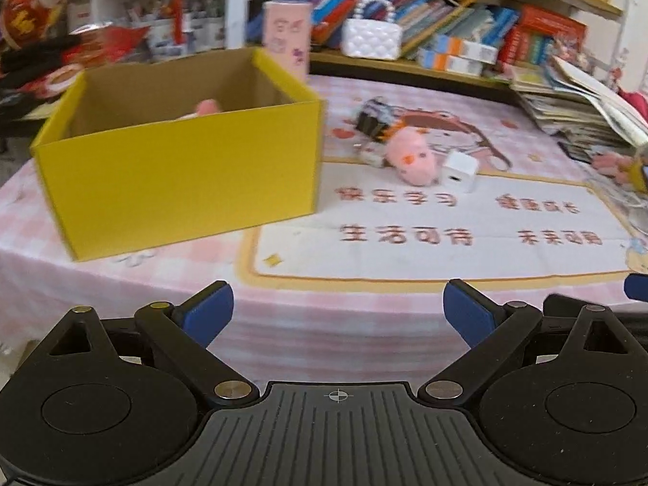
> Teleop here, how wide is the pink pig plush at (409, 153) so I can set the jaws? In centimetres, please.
4.5 centimetres
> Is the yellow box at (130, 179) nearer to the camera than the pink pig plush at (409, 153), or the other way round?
the yellow box
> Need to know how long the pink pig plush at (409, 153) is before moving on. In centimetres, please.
7.3 centimetres
